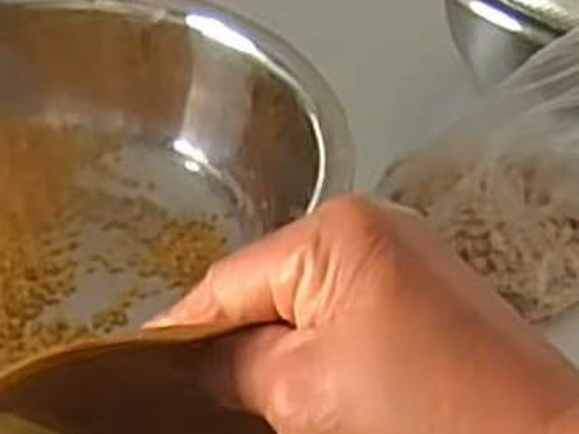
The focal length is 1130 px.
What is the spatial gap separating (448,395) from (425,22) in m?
0.729

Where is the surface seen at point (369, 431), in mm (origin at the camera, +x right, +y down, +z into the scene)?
(18, 49, 258)

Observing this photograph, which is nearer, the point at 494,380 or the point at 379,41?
the point at 494,380

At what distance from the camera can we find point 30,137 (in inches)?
30.03

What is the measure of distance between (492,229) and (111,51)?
250mm

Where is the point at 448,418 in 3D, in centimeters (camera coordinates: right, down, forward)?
(3.5, 4.5, 25.0)

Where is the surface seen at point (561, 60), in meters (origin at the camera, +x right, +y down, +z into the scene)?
(0.170, -0.099, 0.694)

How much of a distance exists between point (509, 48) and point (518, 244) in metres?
0.187

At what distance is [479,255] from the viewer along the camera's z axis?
0.686 m

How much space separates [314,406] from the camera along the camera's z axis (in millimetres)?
263

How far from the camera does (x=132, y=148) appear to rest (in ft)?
2.521

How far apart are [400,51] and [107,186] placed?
313 mm

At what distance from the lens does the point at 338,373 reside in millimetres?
261

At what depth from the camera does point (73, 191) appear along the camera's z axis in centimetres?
75.4

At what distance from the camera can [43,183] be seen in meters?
0.750

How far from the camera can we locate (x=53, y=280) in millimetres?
694

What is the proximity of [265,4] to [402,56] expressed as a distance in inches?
4.87

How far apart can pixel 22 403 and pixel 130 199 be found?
1.359ft

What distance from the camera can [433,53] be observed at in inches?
37.22
